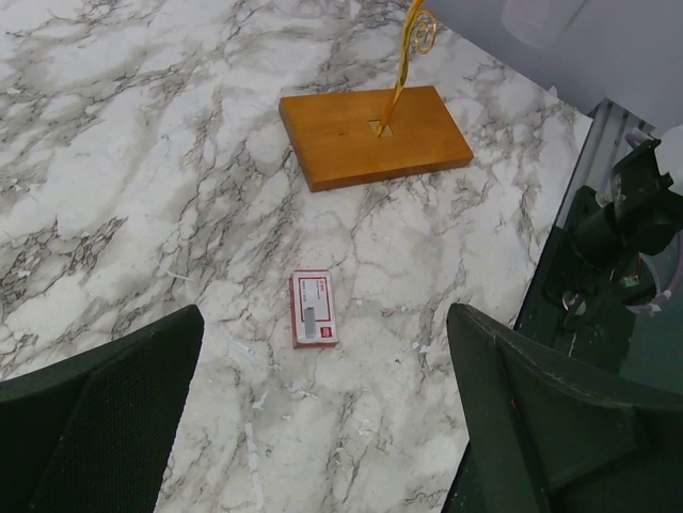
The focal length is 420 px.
> Give me the depth of the spot at 263,185. Give it in metres. Just the number.
0.44
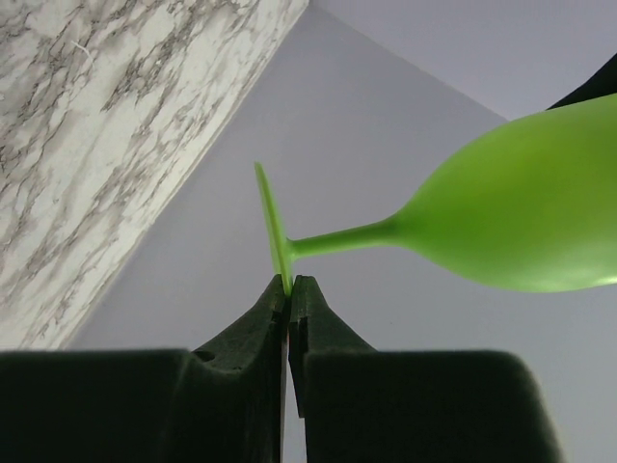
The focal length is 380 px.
> Give me the depth of the spot at 233,76. Give it in metres. Just the number.
0.66
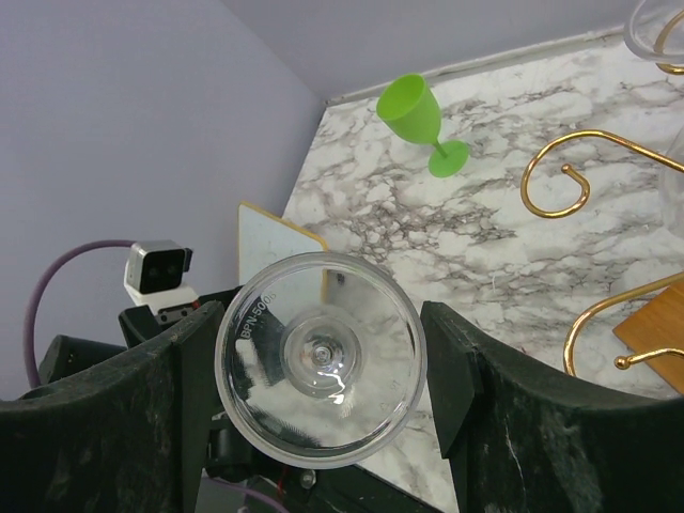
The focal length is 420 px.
> Give me the depth of the spot at 205,151. Give it in metres. Just the number.
0.87
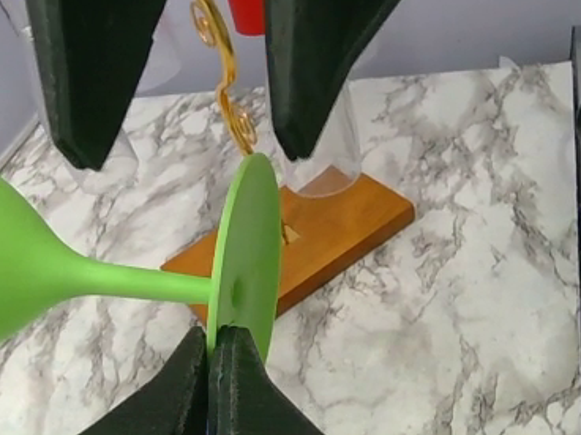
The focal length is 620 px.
> Give me the depth of the spot at 253,235. Give it in metres. Just the number.
0.16
